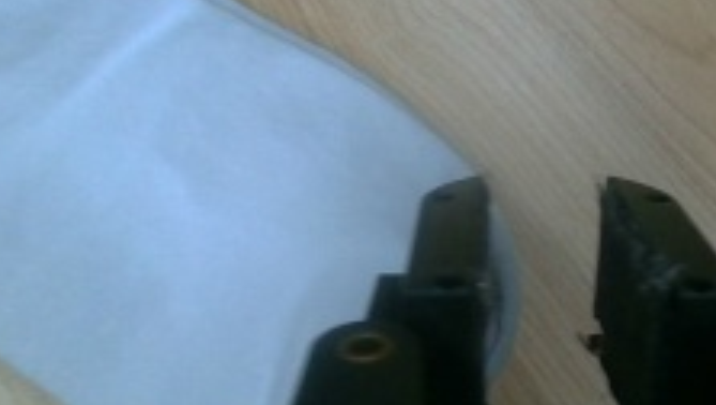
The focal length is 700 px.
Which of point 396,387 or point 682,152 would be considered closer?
point 396,387

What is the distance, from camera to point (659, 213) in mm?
88

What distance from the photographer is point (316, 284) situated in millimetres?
147

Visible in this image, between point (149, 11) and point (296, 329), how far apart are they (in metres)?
0.083

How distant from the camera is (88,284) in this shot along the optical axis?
0.516ft

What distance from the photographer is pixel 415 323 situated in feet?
0.251

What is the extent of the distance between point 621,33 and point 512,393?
89mm

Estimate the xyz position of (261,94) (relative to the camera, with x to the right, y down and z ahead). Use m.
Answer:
(-0.021, -0.024, 0.164)

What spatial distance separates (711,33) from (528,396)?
9.9 centimetres

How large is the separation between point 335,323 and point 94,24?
9.0 centimetres

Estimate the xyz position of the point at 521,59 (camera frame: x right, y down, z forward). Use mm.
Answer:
(39, -34, 163)

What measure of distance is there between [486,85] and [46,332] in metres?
0.108

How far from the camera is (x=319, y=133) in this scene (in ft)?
0.524

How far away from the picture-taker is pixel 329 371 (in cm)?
6.9

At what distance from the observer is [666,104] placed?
15.7 centimetres

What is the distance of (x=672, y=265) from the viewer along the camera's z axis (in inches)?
2.96

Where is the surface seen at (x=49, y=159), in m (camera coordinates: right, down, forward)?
(-0.066, -0.009, 0.164)

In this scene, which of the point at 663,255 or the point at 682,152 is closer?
the point at 663,255

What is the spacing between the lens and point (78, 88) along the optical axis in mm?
168

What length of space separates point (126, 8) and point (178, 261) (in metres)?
0.061

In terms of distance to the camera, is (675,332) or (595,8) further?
(595,8)
